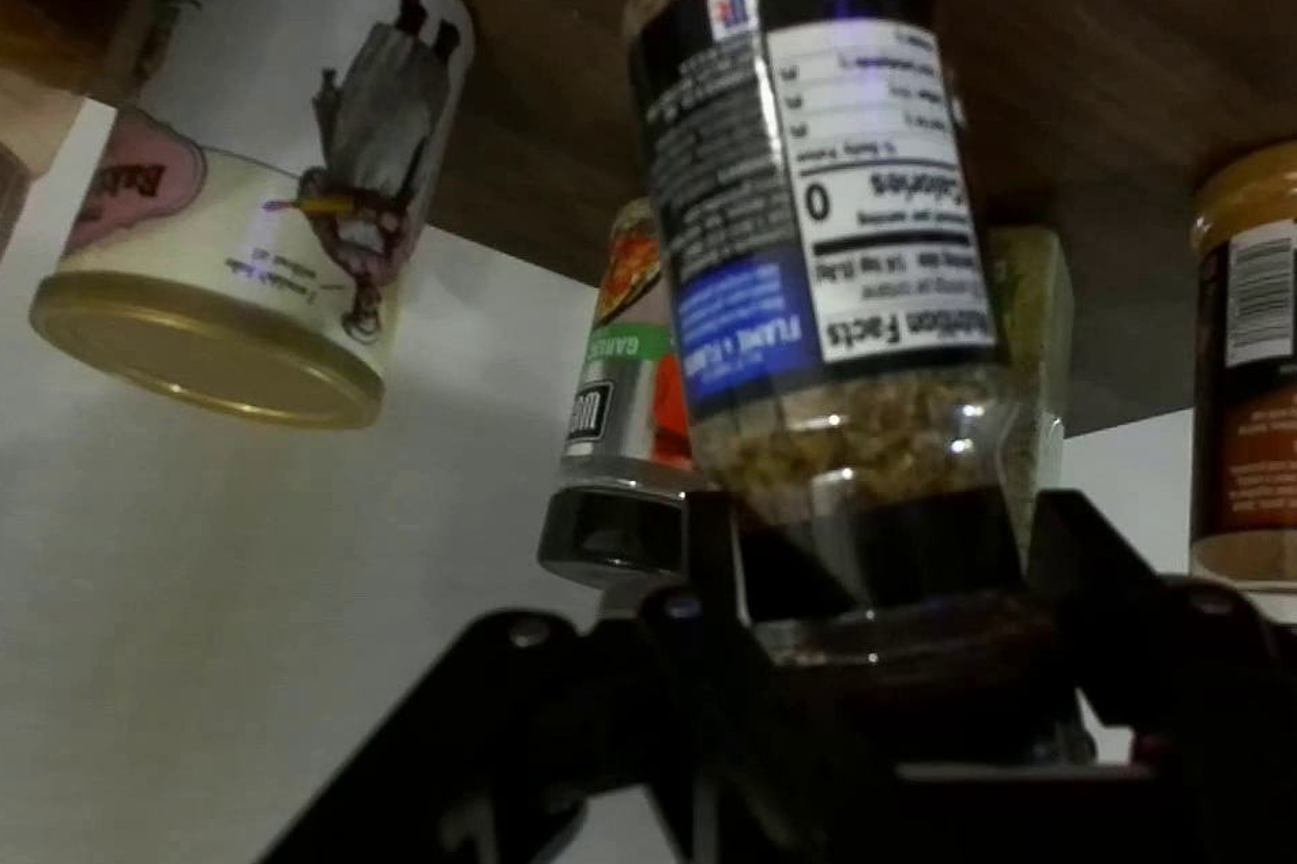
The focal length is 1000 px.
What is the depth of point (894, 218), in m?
0.139
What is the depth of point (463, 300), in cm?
46.9
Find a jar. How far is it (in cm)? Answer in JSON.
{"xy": [839, 331], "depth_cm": 13.6}
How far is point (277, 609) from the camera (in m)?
0.410
